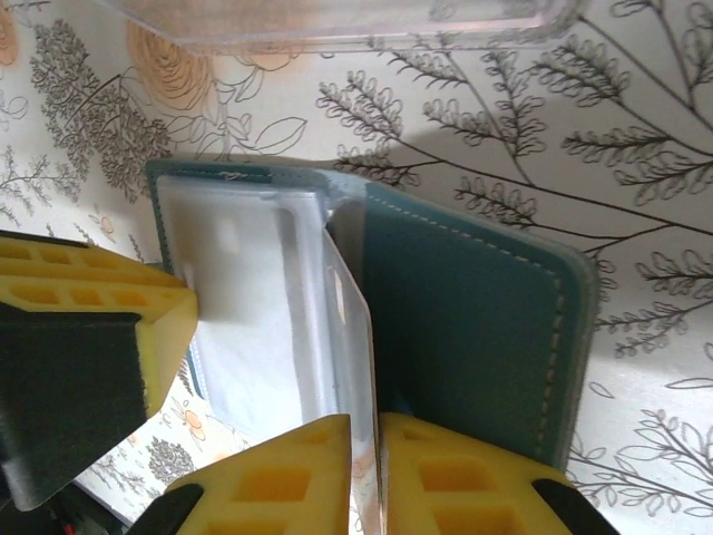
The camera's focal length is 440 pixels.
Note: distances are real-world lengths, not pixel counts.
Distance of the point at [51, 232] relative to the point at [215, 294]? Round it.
~13 cm

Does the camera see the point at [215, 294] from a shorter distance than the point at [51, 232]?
yes

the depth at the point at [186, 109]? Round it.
~14 cm

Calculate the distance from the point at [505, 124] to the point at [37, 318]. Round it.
~11 cm

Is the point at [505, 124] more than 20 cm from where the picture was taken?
no

